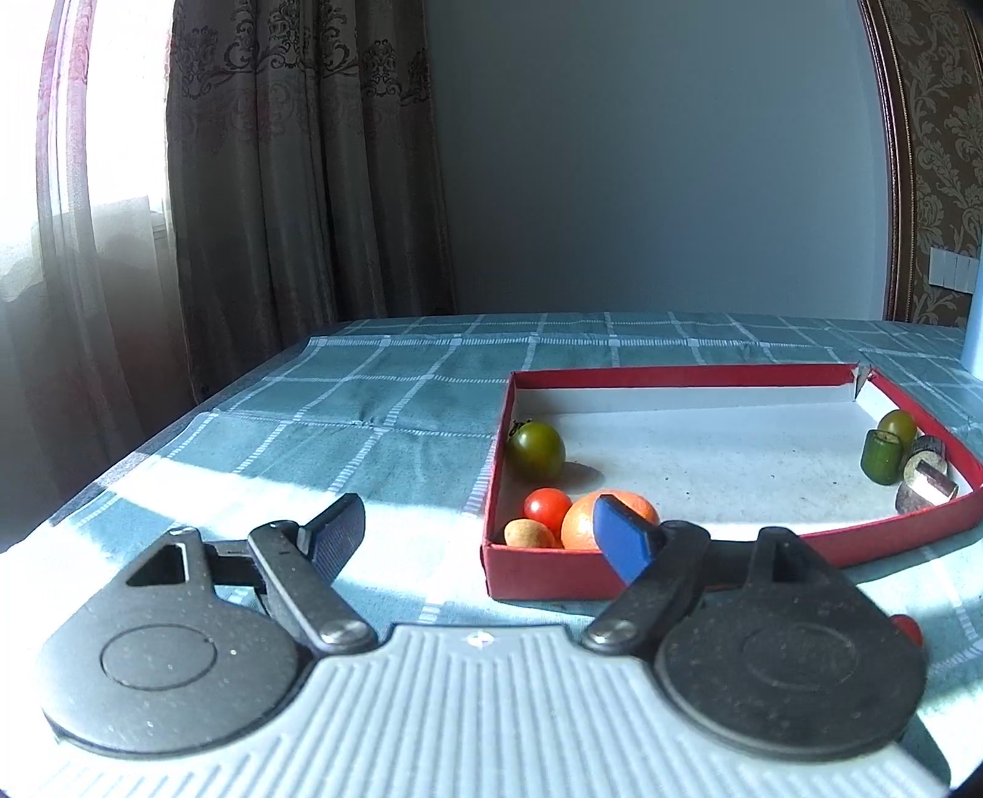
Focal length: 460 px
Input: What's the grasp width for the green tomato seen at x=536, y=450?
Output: I'd put it at 3.5 cm.
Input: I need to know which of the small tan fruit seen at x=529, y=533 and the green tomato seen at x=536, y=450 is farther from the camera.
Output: The green tomato is farther.
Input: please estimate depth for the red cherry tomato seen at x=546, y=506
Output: It's roughly 20.8 cm from the lens.
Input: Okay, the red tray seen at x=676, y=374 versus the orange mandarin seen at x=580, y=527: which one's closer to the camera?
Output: The orange mandarin is nearer the lens.
